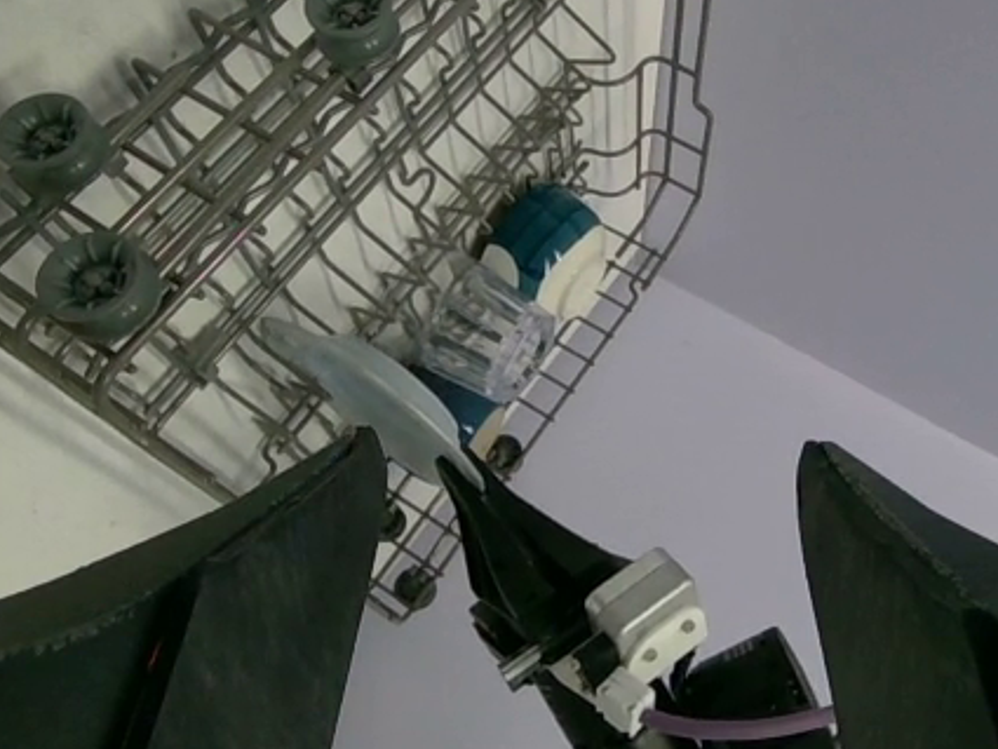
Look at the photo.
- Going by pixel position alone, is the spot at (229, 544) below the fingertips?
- yes
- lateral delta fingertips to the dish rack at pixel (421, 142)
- left: 116 mm
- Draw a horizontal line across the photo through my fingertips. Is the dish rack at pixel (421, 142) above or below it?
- above
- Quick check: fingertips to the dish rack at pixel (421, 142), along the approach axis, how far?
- approx. 347 mm
